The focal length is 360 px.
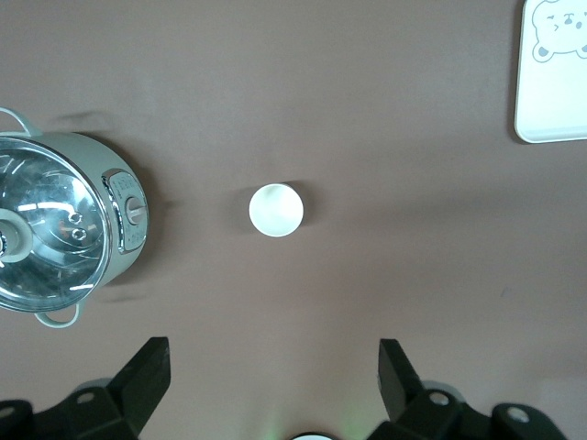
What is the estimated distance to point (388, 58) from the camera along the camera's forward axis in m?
0.529

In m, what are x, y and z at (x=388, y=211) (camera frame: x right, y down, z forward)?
(0.152, -0.021, 0.586)

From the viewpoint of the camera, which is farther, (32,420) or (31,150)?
(31,150)

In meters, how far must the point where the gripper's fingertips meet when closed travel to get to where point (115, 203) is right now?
0.403

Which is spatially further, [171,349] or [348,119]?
[171,349]

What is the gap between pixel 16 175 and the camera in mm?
523

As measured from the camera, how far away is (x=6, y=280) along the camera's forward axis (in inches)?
20.06

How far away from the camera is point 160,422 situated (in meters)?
0.701

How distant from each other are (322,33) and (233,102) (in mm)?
167

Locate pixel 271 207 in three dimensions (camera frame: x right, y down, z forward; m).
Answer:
(-0.035, -0.023, 0.510)

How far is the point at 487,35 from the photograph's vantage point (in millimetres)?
518

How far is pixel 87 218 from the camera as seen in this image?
1.777 ft

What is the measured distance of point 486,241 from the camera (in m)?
0.594

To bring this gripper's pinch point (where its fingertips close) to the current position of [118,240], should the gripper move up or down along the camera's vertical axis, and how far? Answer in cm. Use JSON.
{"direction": "up", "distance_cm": 3.9}

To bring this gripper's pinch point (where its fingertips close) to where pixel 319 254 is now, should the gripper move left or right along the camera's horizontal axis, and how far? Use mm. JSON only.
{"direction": "right", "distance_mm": 50}

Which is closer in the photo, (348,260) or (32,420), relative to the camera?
(32,420)

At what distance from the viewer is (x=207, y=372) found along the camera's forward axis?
0.670 metres

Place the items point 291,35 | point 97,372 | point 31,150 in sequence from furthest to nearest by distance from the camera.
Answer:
point 97,372, point 291,35, point 31,150

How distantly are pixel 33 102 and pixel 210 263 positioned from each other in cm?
37.8

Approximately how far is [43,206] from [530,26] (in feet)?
2.542

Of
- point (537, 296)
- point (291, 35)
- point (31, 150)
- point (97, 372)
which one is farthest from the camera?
point (97, 372)

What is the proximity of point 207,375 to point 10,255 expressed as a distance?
0.391m

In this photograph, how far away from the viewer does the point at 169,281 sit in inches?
24.68

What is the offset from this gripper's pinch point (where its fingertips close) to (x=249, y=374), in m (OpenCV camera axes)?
(-0.079, 0.222, 0.504)

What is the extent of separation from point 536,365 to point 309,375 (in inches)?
16.46

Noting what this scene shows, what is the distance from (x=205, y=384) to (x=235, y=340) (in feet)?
0.374

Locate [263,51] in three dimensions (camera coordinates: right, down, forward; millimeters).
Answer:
(-49, -259, 531)
